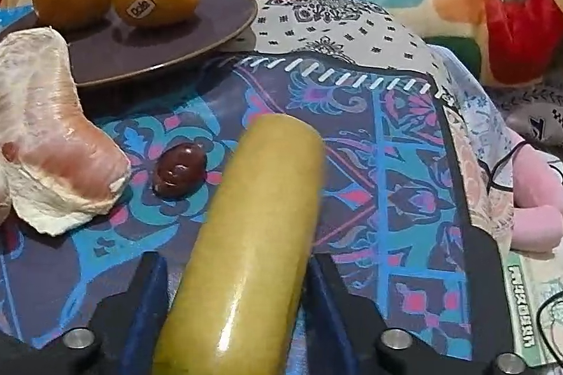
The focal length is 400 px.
Prompt: In a left-to-right mirrored copy of this picture, which half holds the dark date: right or left?
Response: right

Prompt: Does the brown plate seen at (109, 50) appear somewhere other than left of the photo's centre?
Response: no

